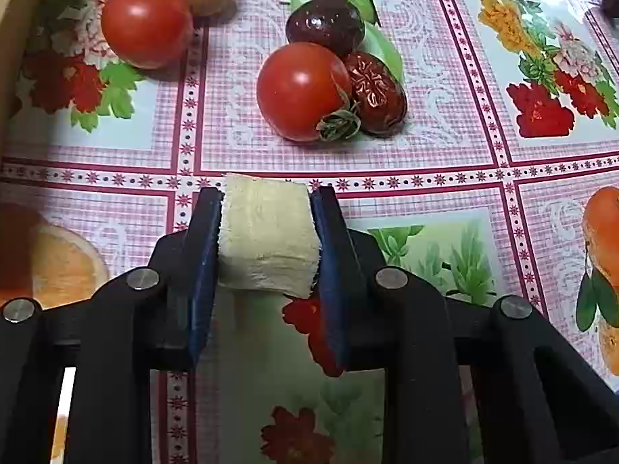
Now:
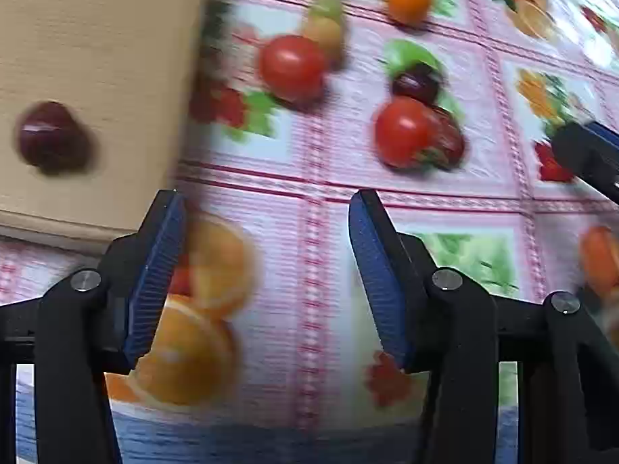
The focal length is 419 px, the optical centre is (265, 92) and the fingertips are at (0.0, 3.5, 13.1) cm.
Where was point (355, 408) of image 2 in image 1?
out of view
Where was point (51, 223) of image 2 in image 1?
out of view
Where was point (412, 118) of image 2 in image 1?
[312, 71]
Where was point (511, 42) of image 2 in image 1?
out of view
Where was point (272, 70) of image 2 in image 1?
[112, 32]
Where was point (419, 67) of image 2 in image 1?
[325, 1]
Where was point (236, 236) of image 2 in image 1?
[83, 252]
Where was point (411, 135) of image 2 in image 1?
[311, 95]
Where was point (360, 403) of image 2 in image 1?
out of view
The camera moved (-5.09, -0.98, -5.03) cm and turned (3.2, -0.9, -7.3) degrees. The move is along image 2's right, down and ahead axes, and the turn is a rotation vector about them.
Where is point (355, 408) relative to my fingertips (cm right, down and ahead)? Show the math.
Match in image 1: out of view, so can't triangulate
Depth by eye ≈ 12.4 cm
Right of the camera ≈ 3.4 cm
Down from the camera ≈ 12.1 cm
From the fingertips = (right, down, depth) - fingertips = (3.4, 12.1, 12.4) - (0.0, 3.5, 13.1) = (3.4, 8.6, -0.7) cm
Would the fingertips close on that exact spot? no
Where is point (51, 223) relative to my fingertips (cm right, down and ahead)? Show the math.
Match in image 1: out of view, so can't triangulate
Depth by eye ≈ 11.8 cm
Right of the camera ≈ -6.9 cm
Down from the camera ≈ 4.3 cm
From the fingertips = (right, down, depth) - fingertips = (-6.9, 4.3, 11.8) - (0.0, 3.5, 13.1) = (-6.9, 0.8, -1.3) cm
Would the fingertips close on that exact spot? no
